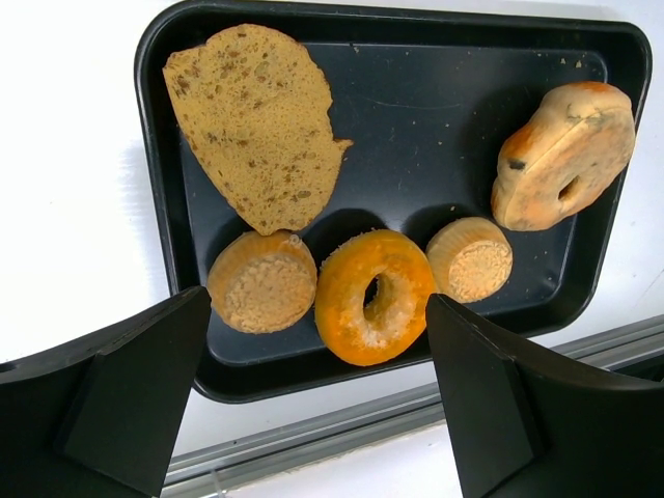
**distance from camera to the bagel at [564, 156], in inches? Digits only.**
10.1

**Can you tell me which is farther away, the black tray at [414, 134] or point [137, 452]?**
black tray at [414, 134]

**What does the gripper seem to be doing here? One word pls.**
Grasping

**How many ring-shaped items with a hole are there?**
Two of them

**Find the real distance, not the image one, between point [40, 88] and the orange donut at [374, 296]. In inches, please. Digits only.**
9.1

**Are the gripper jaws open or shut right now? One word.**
Open

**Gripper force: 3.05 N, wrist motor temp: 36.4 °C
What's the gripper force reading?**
The gripper force reads 3.05 N.

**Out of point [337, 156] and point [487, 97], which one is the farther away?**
point [487, 97]

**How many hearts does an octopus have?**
An octopus has three hearts.

